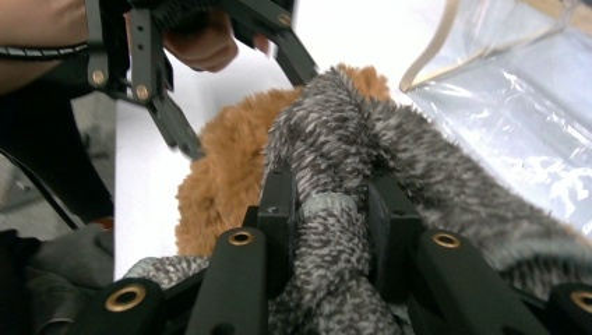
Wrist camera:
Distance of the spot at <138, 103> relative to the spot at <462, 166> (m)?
0.151 m
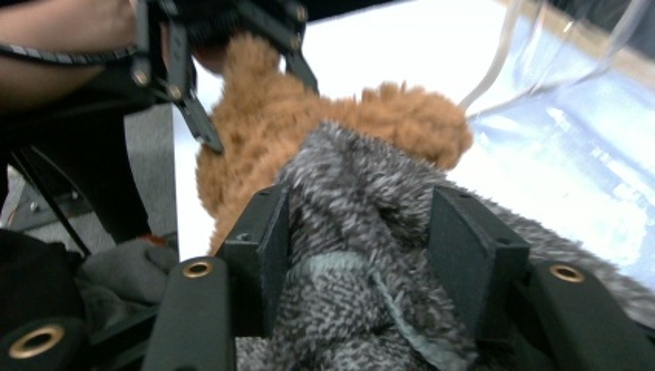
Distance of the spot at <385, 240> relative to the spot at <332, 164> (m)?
0.026 m
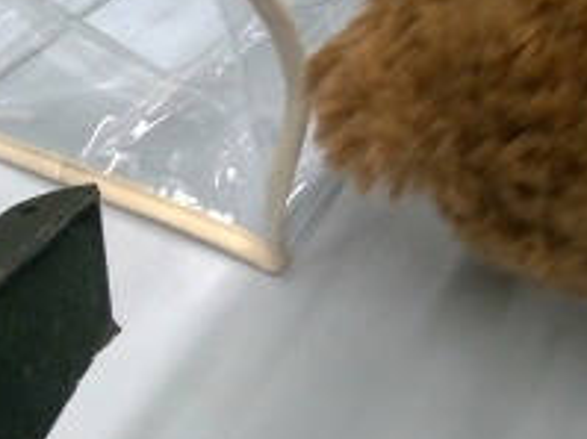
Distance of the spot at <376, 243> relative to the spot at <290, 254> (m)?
0.034 m
